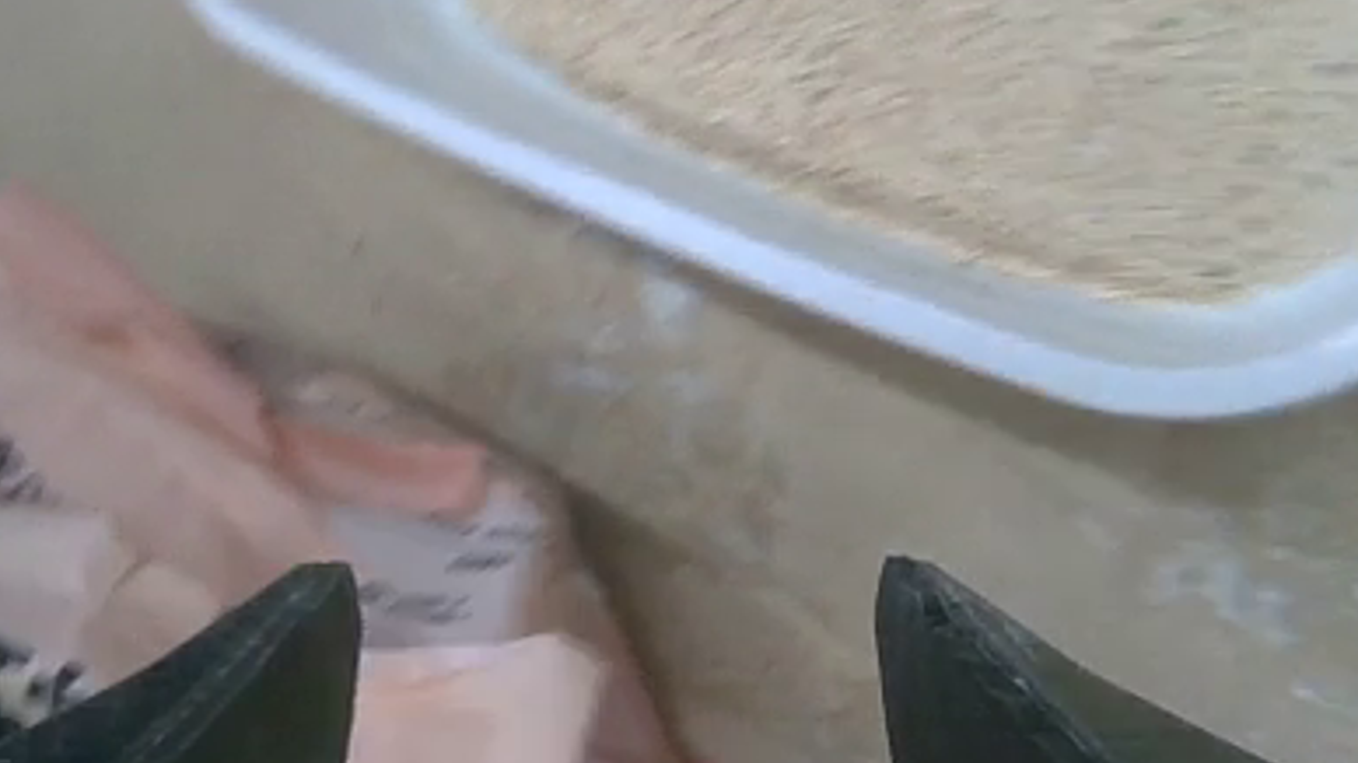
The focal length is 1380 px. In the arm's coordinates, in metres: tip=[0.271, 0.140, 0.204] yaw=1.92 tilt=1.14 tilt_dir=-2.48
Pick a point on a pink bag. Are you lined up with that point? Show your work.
Pink bag: at (152, 467)
Spot straight below the gripper: (1094, 615)
Gap right in the image ≈ -0.183 m
Gap up in the image ≈ 0.033 m
Image right, in the arm's axes = (cos(yaw), sin(yaw)) = (cos(1.92), sin(1.92)) = (-0.342, 0.940)
Image up, in the arm's axes = (-sin(yaw), cos(yaw)) = (-0.940, -0.342)
Move = gap right × image right + gap up × image up = -0.183 × (-0.342, 0.940) + 0.033 × (-0.940, -0.342) = (0.032, -0.183) m
Goal = tip + move = (0.271, 0.140) + (0.032, -0.183) = (0.303, -0.043) m
Length of the move = √(0.032² + (-0.183)²) = 0.186 m
Lined up (within 0.02 m)? 0.186 ≥ 0.02, so no
